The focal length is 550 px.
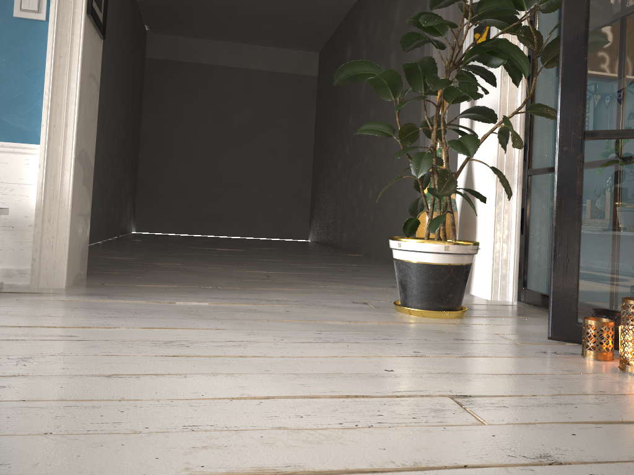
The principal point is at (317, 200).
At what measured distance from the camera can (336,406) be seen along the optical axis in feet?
3.40

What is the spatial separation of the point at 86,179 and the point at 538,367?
209cm

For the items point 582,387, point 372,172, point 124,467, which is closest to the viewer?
point 124,467

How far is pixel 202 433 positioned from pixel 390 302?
1648mm

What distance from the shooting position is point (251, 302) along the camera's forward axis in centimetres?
219

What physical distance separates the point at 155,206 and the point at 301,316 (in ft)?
21.9

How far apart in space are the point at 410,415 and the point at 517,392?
1.04 feet

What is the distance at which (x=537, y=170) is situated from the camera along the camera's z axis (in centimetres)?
261

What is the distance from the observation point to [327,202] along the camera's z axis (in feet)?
24.5

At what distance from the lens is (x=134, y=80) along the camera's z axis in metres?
7.13

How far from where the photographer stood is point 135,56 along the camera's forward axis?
7.11 metres

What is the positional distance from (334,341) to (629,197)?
0.98m

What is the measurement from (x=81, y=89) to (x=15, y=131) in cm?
32

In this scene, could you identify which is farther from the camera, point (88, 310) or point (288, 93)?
point (288, 93)

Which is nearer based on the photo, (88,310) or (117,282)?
(88,310)

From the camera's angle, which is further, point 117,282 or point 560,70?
point 117,282

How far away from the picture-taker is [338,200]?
270 inches

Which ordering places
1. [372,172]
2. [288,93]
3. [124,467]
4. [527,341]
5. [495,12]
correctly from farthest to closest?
[288,93] > [372,172] > [495,12] > [527,341] > [124,467]

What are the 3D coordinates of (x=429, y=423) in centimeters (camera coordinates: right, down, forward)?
(20, 40, 97)

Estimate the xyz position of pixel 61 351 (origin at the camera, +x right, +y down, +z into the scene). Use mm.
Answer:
(-611, 363, 1310)

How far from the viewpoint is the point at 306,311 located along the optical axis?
6.79ft

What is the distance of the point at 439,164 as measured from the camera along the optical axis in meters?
2.48

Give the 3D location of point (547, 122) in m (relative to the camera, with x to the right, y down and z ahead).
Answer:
(1.08, -0.37, 2.57)
